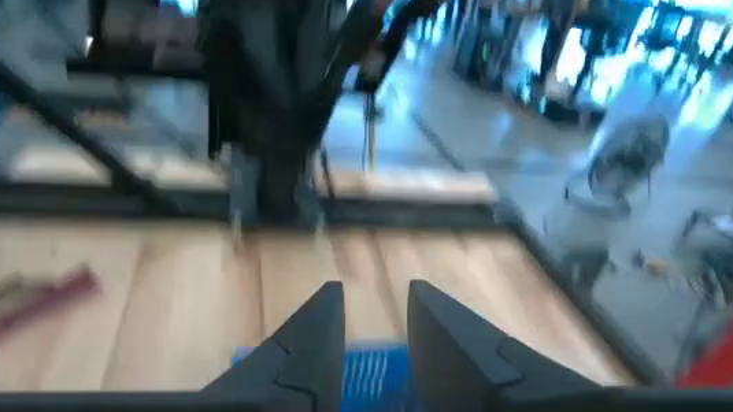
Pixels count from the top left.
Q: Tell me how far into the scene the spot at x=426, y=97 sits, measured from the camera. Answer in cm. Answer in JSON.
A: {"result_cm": 439.7}
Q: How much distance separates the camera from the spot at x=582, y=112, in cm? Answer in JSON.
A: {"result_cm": 437.4}
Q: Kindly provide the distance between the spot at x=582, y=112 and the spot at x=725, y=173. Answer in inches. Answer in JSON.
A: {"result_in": 48.9}
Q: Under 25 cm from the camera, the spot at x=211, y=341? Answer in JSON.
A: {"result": false}
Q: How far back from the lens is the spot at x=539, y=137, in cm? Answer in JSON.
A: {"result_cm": 402.1}
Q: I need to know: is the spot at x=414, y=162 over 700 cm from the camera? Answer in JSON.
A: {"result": false}
